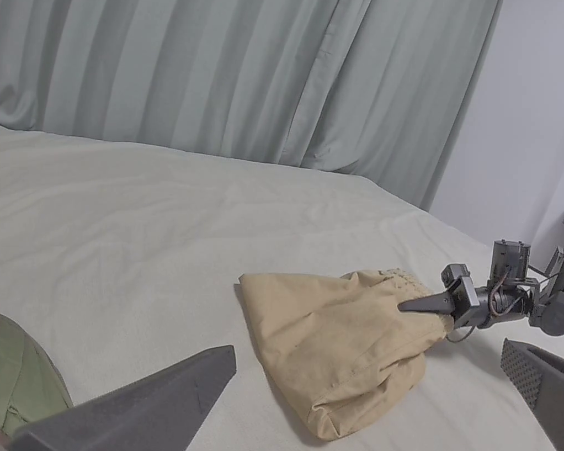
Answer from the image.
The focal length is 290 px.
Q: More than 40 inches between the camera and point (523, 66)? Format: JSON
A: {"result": true}
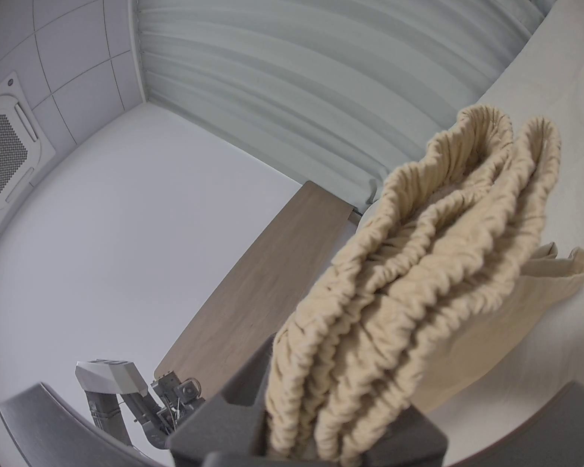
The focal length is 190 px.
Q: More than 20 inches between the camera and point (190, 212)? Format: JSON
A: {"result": true}
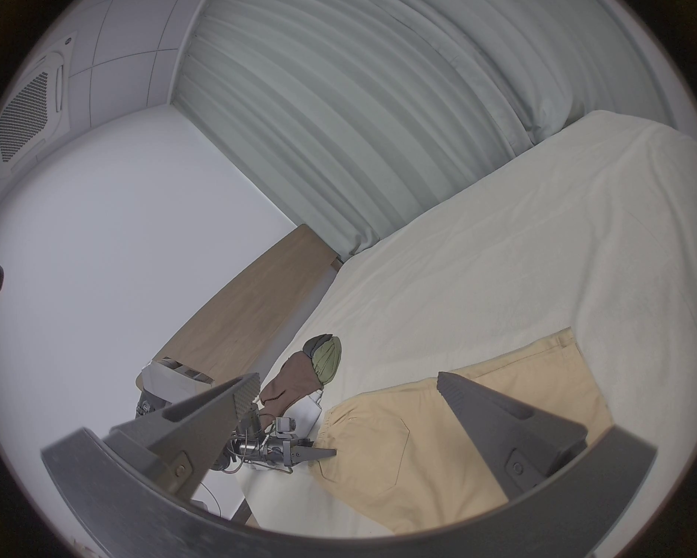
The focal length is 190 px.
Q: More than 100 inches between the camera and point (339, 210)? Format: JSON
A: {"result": false}
